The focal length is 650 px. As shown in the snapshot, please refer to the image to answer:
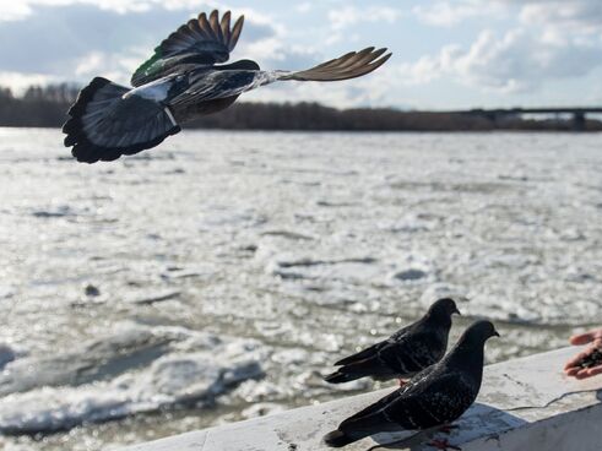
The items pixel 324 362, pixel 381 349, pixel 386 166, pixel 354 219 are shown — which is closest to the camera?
pixel 381 349

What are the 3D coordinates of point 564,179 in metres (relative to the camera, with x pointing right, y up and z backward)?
(5.96, 1.04, -14.38)

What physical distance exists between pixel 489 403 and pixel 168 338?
9.53ft

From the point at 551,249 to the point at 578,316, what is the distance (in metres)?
2.43

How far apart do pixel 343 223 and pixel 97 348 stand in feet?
16.0

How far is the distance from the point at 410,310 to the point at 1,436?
3.03 meters

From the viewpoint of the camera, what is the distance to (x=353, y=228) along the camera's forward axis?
8513mm

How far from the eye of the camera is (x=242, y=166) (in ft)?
54.7

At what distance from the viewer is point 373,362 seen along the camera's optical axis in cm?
220

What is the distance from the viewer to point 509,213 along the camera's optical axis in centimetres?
966

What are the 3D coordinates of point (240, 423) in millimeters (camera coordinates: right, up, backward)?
(-194, -641, -2118)

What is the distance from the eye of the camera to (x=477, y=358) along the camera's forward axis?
2057 millimetres

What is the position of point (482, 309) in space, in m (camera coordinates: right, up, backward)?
(1.46, -0.68, -5.16)

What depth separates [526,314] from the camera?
16.5ft

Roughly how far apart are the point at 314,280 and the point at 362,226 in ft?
9.00

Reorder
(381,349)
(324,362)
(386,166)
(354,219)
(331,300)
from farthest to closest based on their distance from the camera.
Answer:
1. (386,166)
2. (354,219)
3. (331,300)
4. (324,362)
5. (381,349)

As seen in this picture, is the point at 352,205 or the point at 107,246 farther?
the point at 352,205

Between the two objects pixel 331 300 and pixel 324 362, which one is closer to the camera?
pixel 324 362

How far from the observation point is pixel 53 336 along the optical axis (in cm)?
466

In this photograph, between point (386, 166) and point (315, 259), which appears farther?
point (386, 166)

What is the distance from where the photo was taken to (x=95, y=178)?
14168 millimetres

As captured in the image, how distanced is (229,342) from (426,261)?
2818 millimetres

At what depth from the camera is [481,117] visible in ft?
169
